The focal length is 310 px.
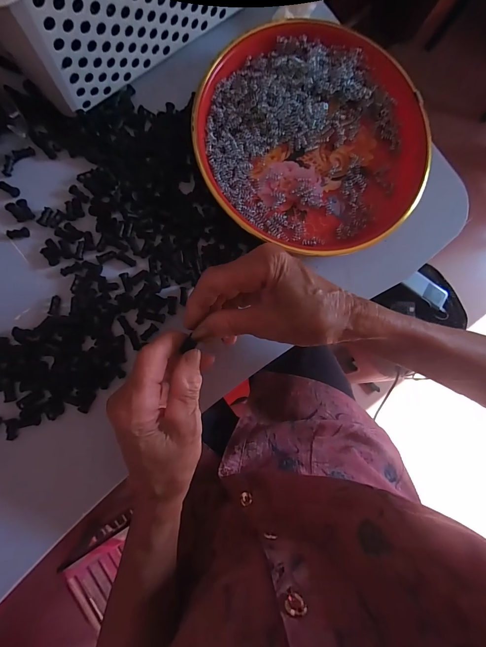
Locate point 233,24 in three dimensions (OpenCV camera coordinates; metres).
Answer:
(-0.009, -0.296, 0.304)

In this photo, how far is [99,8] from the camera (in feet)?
0.694

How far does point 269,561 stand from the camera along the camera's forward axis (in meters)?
0.225

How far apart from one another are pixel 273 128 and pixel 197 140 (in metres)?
0.077

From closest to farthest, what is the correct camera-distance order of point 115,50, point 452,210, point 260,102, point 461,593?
point 461,593, point 115,50, point 260,102, point 452,210

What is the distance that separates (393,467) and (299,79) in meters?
0.475

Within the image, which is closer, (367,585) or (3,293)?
(367,585)

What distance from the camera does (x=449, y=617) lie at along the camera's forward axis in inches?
6.79

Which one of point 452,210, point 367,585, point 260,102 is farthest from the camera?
point 452,210

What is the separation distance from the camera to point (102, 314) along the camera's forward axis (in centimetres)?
26.9

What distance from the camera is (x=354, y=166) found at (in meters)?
0.306

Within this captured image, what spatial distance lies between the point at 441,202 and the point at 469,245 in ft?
4.931

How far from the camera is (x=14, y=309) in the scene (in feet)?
0.852

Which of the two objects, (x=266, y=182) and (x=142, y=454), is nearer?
(x=142, y=454)

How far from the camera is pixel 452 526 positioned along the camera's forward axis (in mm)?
198

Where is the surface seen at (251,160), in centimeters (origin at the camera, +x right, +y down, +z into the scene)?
(0.8, -15.6, 29.4)

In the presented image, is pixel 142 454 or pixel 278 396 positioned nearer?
pixel 142 454

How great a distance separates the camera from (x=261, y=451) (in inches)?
16.37

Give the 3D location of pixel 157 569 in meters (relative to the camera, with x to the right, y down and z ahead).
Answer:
(-0.069, 0.199, 0.249)

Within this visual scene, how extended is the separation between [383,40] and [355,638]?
76.70 inches

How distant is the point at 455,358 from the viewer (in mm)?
224

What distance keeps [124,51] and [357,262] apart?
274mm

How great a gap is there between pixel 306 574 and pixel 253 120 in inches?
14.70
